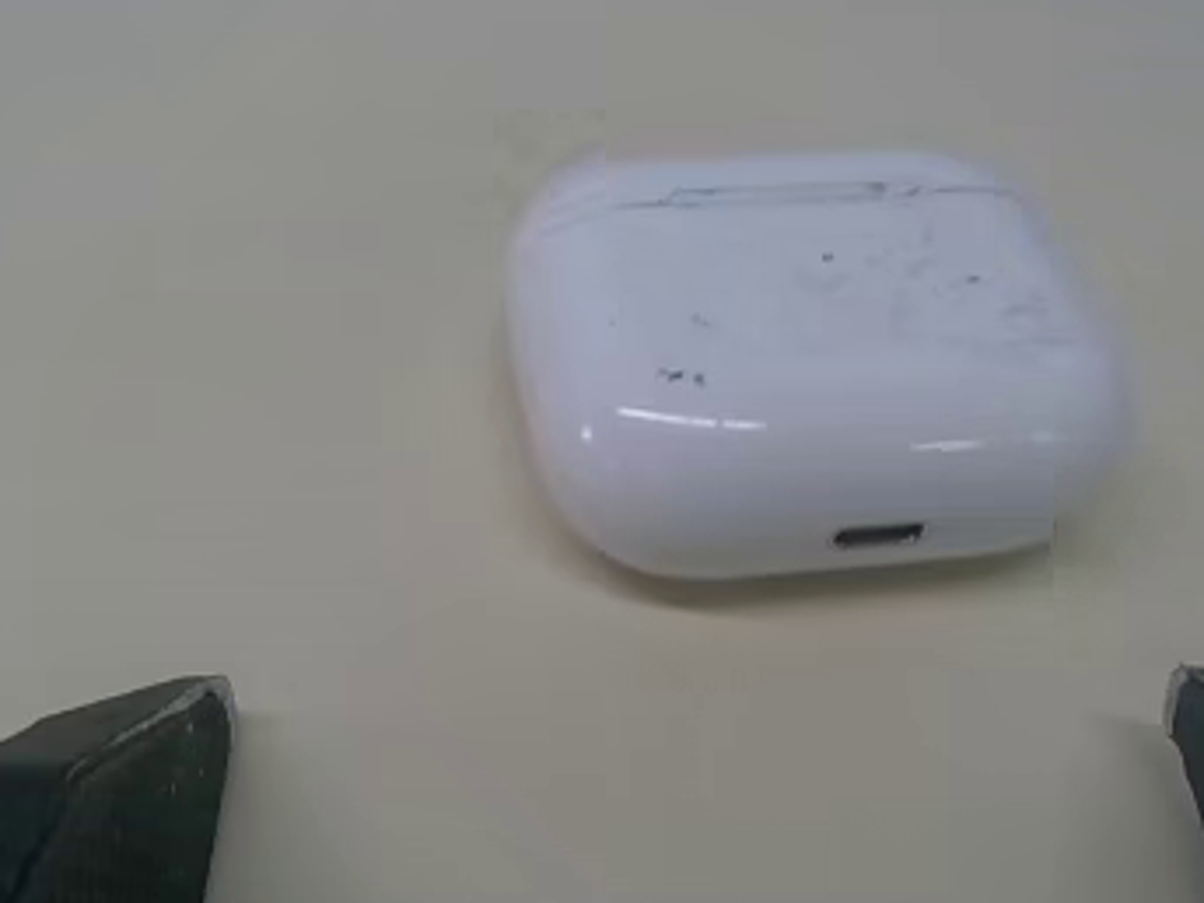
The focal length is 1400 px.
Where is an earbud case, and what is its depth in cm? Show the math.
Position in the image: (817, 362)
Endpoints: (517, 378), (1115, 350)
Size in the image = sqrt((1115 - 517)**2 + (378 - 350)**2) = 599 px
Physical size ~ 4.8 cm
Depth = focal length * physical size / size in the image = 1400 * 4.8 / 599 = 11.2 cm
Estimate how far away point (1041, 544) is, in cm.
12.4
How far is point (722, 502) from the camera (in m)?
0.105
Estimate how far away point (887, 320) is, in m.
0.112
